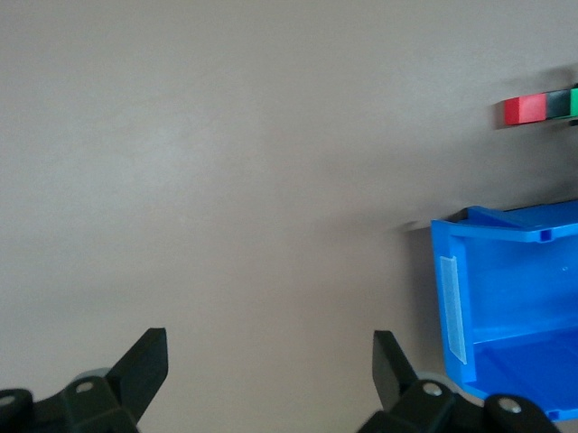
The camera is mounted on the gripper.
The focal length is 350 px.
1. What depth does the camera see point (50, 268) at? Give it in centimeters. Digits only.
53.2
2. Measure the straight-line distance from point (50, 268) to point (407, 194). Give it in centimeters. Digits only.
55.2
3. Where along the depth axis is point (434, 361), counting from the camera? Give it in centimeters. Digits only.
55.8
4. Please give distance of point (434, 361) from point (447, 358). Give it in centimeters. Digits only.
3.6
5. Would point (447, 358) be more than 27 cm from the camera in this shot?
yes
